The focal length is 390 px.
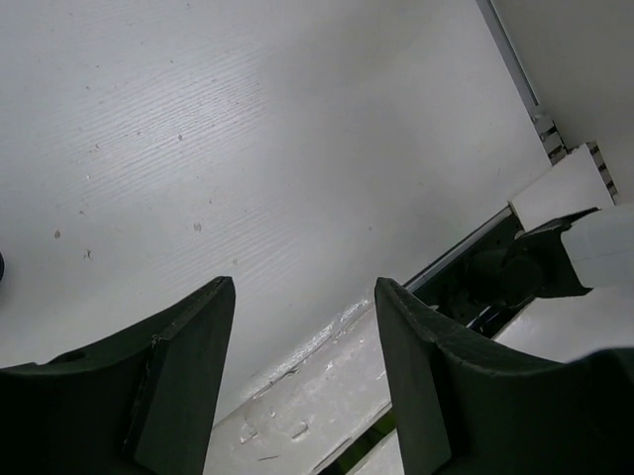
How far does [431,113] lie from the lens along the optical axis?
0.468m

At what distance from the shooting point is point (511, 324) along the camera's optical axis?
19.17 inches

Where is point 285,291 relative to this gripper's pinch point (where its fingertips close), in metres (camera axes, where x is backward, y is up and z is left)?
(-0.227, -0.031, 0.027)

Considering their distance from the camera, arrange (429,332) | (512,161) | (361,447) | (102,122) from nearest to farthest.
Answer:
(429,332)
(102,122)
(361,447)
(512,161)

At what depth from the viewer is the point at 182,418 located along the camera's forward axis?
0.308 ft

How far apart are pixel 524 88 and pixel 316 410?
52.6 cm

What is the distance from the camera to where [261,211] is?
374 mm

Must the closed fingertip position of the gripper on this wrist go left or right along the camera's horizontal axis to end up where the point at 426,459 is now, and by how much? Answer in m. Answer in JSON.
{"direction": "right", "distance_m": 0.029}

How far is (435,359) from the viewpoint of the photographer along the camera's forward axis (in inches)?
2.95

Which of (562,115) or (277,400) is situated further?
(562,115)

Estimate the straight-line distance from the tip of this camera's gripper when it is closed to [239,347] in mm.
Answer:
231

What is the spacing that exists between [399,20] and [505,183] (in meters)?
0.245

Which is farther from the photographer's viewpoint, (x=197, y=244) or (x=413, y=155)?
(x=413, y=155)

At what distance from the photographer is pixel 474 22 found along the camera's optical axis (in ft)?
1.680

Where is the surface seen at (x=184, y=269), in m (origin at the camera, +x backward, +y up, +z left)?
(-0.342, -0.023, 0.119)

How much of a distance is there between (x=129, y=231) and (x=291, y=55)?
0.239 meters

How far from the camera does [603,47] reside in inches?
19.92

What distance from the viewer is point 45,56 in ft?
1.029

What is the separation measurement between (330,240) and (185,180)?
15.2 centimetres

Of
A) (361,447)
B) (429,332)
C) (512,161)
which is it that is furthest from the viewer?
(512,161)

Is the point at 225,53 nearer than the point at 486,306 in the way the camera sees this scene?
Yes

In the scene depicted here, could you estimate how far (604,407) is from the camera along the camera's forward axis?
35mm

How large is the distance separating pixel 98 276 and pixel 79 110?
0.459 ft

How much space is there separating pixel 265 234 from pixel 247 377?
135mm

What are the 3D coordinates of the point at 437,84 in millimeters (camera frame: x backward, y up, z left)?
(-476, 196, -145)

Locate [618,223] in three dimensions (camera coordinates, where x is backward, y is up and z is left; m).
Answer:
(-0.287, 0.015, -0.224)

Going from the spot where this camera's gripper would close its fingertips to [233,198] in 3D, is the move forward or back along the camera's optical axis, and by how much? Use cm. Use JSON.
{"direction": "forward", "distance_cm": 21.5}
